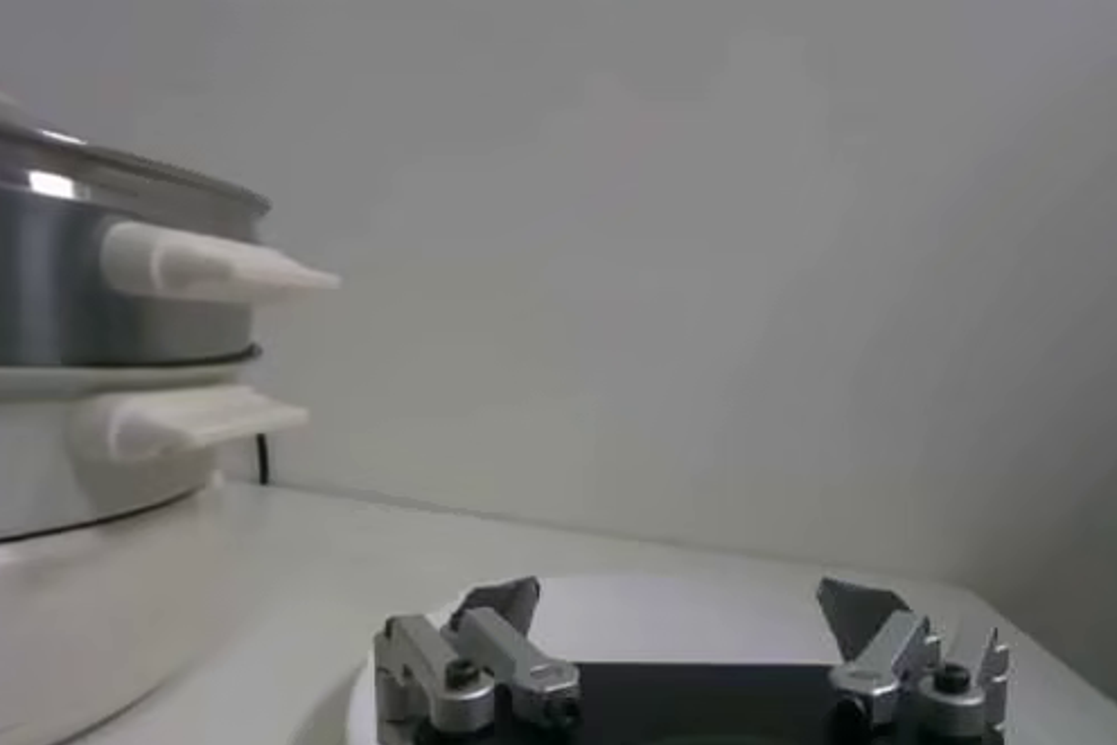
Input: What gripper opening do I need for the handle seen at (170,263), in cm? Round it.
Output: Approx. 2 cm.
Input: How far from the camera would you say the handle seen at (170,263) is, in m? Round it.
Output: Approx. 0.25 m.
